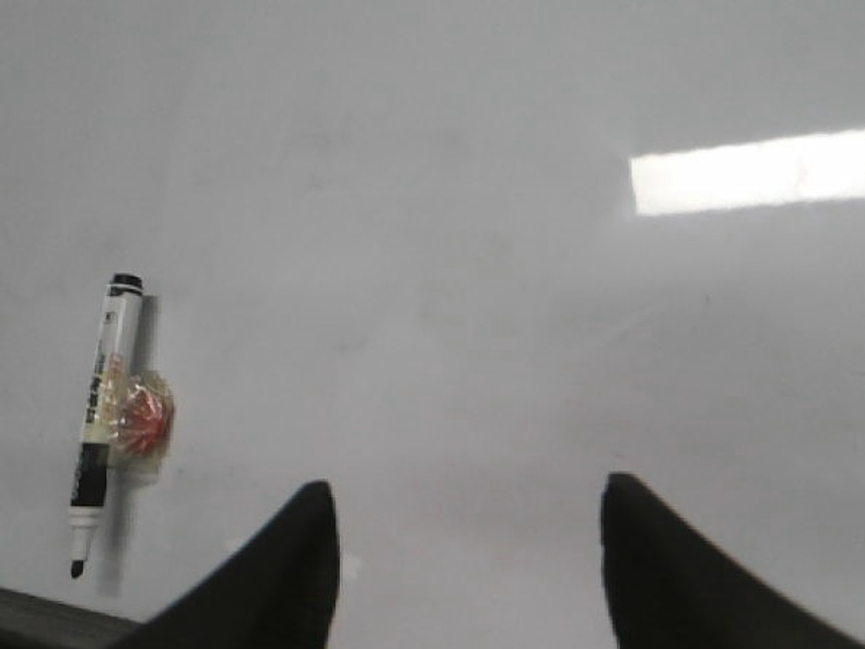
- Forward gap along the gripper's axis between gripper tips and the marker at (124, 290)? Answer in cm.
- Around 23 centimeters to go.
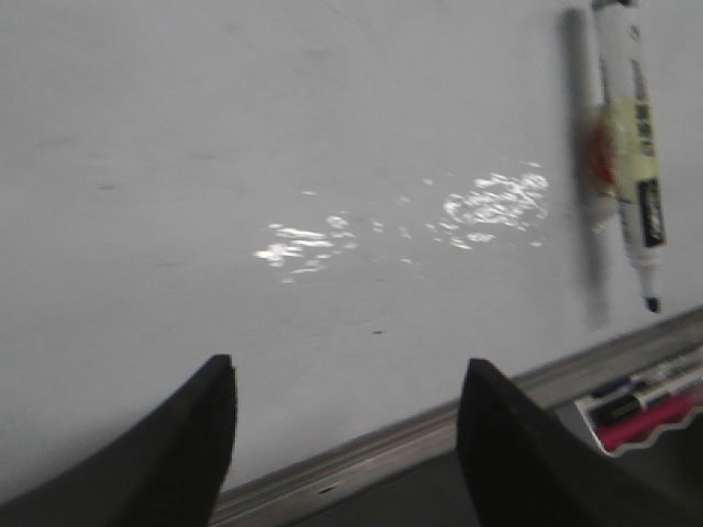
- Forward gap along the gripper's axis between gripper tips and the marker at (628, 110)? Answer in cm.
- Around 12 centimeters to go.
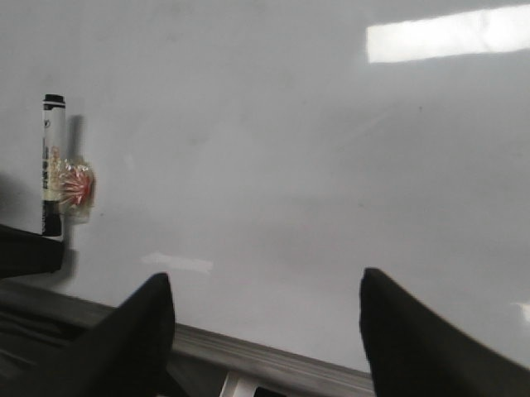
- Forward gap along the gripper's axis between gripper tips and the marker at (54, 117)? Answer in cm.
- Around 21 centimeters to go.
